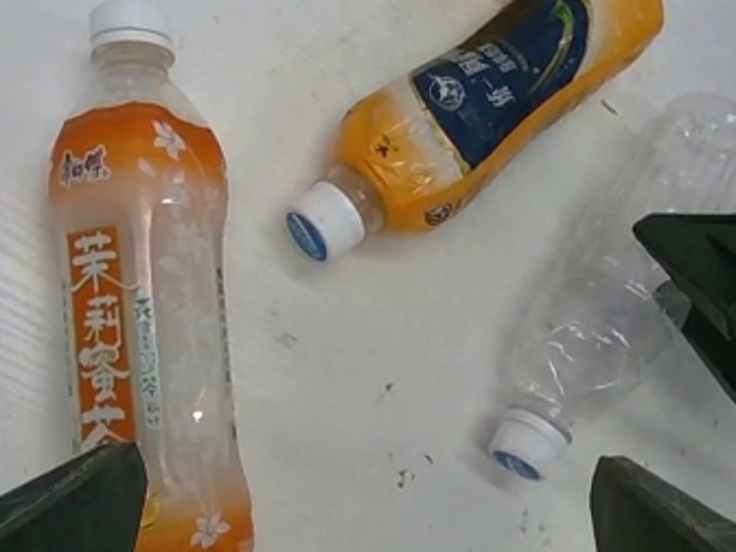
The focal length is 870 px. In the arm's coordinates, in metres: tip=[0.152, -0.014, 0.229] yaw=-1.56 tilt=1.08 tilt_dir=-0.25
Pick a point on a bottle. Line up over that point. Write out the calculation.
Bottle: at (136, 163)
Spot straight below the gripper: (173, 476)
Offset right in the image ≈ -0.018 m
Offset up in the image ≈ 0.105 m
Image right, in the arm's axes = (cos(yaw), sin(yaw)) = (cos(-1.56), sin(-1.56)) = (0.011, -1.000)
Image up, in the arm's axes = (-sin(yaw), cos(yaw)) = (1.000, 0.011)
Move = offset right × image right + offset up × image up = -0.018 × (0.011, -1.000) + 0.105 × (1.000, 0.011) = (0.105, 0.019) m
Target = tip + move = (0.152, -0.014) + (0.105, 0.019) = (0.257, 0.005) m
Distance to move = √(0.105² + 0.019²) = 0.107 m
Lined up already (within 0.02 m)? 0.107 ≥ 0.02, so no
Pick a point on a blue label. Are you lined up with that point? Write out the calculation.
Blue label: at (487, 86)
Spot straight below the gripper: (173, 476)
Offset right in the image ≈ 0.126 m
Offset up in the image ≈ 0.169 m
Image right, in the arm's axes = (cos(yaw), sin(yaw)) = (cos(-1.56), sin(-1.56)) = (0.011, -1.000)
Image up, in the arm's axes = (-sin(yaw), cos(yaw)) = (1.000, 0.011)
Move = offset right × image right + offset up × image up = 0.126 × (0.011, -1.000) + 0.169 × (1.000, 0.011) = (0.170, -0.124) m
Target = tip + move = (0.152, -0.014) + (0.170, -0.124) = (0.322, -0.138) m
Distance to move = √(0.170² + (-0.124)²) = 0.210 m
Lined up (within 0.02 m)? 0.210 ≥ 0.02, so no
